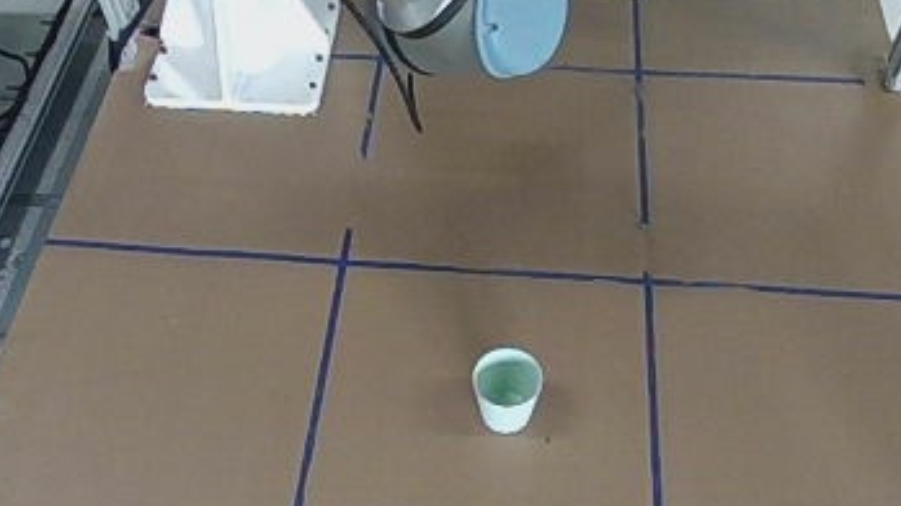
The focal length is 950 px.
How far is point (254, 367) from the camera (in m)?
1.16
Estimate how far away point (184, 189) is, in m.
1.32
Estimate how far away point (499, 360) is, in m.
1.10
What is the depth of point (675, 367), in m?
1.16
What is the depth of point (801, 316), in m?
1.21
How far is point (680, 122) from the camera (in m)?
1.40
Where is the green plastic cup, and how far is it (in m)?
(507, 380), 1.122 m
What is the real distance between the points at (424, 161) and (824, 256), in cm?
56.0
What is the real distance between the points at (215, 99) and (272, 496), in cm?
64.1
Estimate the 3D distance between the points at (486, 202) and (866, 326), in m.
0.52
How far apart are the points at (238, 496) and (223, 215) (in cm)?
41.4
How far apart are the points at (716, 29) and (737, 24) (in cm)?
3.3
